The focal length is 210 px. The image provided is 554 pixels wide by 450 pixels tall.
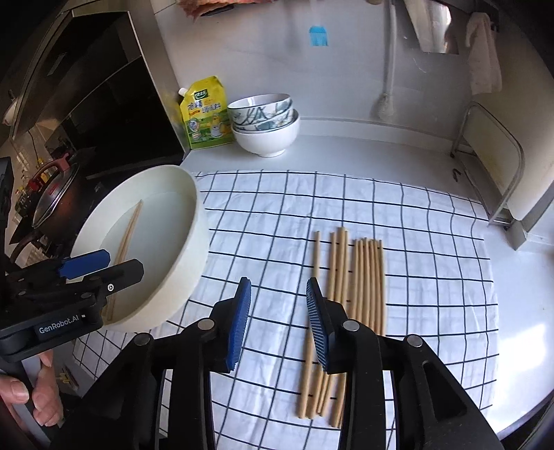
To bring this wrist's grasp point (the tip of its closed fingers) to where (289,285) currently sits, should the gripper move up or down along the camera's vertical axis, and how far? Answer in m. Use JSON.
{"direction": "down", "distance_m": 0.024}

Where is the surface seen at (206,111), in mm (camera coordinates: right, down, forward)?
(-172, -301, 430)

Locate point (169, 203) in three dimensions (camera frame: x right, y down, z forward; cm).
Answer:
(-19.5, -5.8, 34.4)

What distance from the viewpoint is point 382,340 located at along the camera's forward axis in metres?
0.068

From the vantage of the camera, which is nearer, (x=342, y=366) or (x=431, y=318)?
(x=342, y=366)

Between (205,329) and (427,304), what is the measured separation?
0.264 m

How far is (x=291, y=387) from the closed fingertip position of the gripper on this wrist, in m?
0.143

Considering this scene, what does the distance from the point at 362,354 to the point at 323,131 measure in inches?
18.76

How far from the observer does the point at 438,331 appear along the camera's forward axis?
19.0 centimetres

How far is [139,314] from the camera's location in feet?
0.591

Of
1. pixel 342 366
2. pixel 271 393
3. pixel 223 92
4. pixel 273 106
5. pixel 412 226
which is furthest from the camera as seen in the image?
pixel 223 92

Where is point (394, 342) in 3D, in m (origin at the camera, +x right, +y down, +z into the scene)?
(0.045, 0.041, 0.066)

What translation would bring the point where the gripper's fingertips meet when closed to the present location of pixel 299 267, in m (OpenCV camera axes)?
(0.026, 0.004, 0.142)

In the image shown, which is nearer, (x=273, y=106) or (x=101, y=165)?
(x=273, y=106)

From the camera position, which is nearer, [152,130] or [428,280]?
[428,280]

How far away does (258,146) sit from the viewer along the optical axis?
1.223 ft

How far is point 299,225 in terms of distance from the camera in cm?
30.9

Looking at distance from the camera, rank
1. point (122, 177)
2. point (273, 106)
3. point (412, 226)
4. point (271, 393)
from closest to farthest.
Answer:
point (271, 393)
point (412, 226)
point (273, 106)
point (122, 177)

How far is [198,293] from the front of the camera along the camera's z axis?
0.269 m

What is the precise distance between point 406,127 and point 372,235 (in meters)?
0.302

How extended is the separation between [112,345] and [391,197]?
0.502 m

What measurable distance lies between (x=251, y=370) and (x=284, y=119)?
1.259 feet

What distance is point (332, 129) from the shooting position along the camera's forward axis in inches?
16.88

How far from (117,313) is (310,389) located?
28.3 cm

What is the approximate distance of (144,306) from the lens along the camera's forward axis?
0.590ft

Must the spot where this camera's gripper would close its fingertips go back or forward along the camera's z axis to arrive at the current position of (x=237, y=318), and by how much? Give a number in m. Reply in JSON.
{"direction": "back", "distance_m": 0.046}

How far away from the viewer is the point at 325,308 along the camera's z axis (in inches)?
3.42
